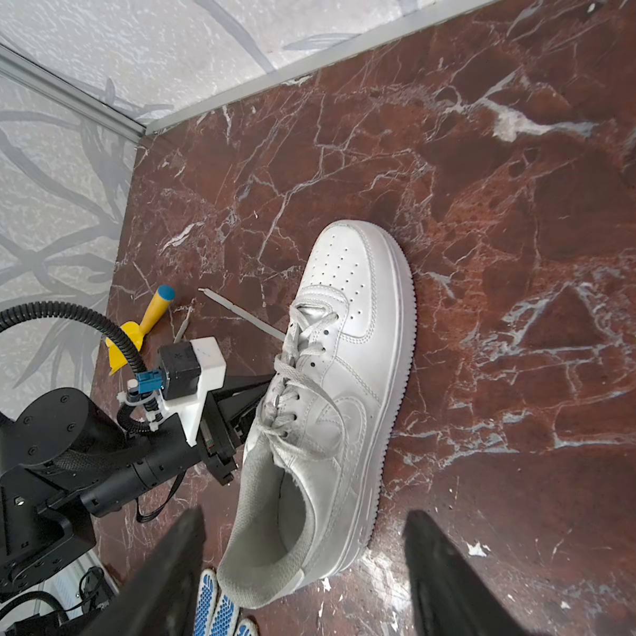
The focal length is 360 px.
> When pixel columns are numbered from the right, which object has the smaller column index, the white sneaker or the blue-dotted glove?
The white sneaker
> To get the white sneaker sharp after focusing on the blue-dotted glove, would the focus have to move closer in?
Yes
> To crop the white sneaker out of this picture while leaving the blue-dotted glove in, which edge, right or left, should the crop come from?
Right
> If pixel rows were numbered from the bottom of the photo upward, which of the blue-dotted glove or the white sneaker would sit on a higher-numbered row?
The white sneaker
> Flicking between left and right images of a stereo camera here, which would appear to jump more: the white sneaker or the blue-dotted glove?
The white sneaker
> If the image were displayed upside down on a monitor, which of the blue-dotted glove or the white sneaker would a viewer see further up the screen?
The blue-dotted glove
